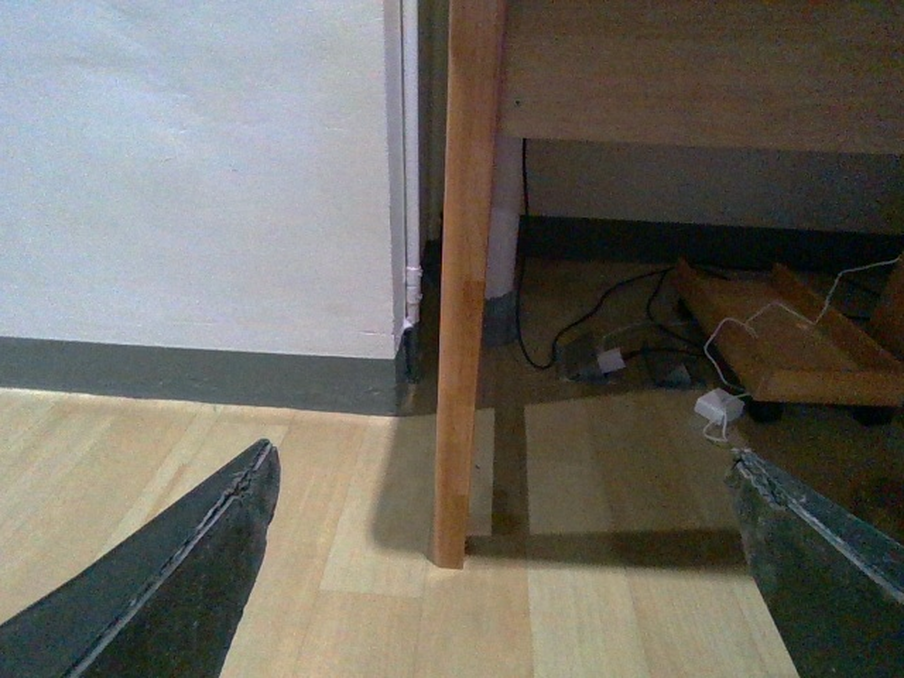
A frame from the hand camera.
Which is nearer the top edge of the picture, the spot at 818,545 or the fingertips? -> the fingertips
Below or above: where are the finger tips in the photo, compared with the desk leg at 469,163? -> below
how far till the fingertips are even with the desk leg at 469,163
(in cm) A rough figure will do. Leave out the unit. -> 36
